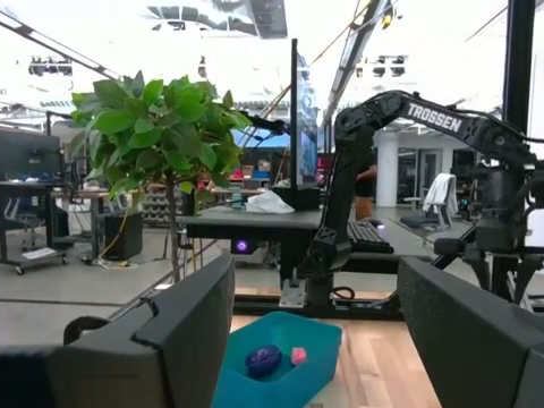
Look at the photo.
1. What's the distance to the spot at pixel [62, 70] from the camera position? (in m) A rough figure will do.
4.85 meters
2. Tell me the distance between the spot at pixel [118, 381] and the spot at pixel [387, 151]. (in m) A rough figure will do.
4.95 meters
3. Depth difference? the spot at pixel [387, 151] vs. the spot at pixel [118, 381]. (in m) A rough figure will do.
4.66 meters
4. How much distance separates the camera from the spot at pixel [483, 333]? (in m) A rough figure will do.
0.07 meters
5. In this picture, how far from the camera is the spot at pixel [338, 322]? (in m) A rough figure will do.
0.77 meters
